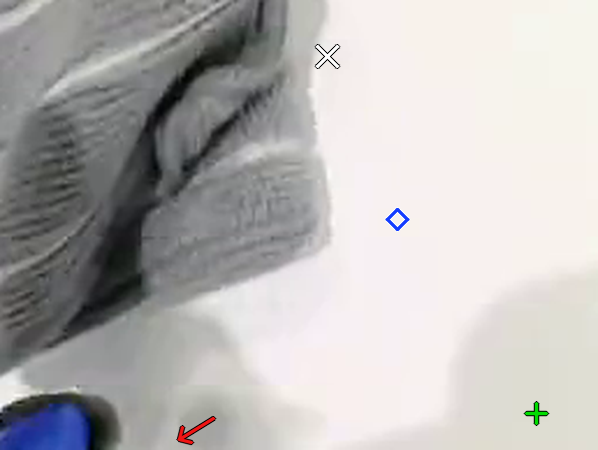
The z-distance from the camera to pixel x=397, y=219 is 19.1 centimetres.
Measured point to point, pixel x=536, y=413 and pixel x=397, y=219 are 4.3 centimetres apart.
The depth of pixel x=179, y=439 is 20.8 centimetres.
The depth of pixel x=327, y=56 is 18.6 centimetres.
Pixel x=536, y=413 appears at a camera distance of 19.4 centimetres.
